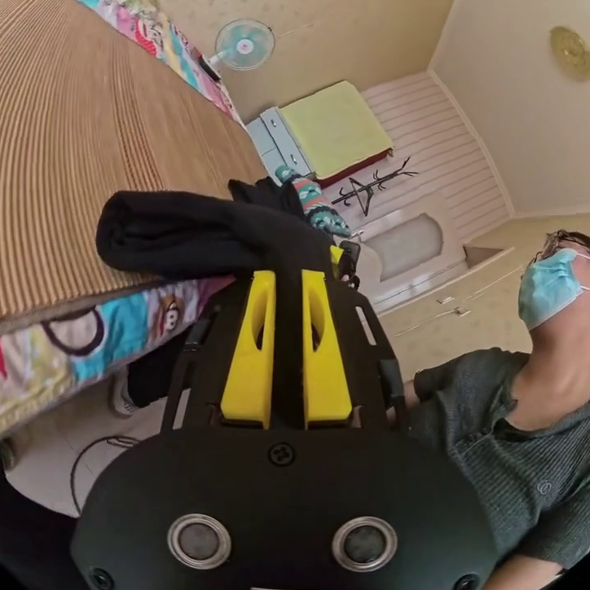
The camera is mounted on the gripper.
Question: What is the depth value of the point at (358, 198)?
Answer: about 2.288 metres

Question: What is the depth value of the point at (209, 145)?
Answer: about 0.665 metres

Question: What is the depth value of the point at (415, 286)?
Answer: about 2.446 metres

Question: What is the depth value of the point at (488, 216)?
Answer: about 2.139 metres

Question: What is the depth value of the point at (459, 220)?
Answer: about 2.219 metres

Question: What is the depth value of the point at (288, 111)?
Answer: about 2.012 metres

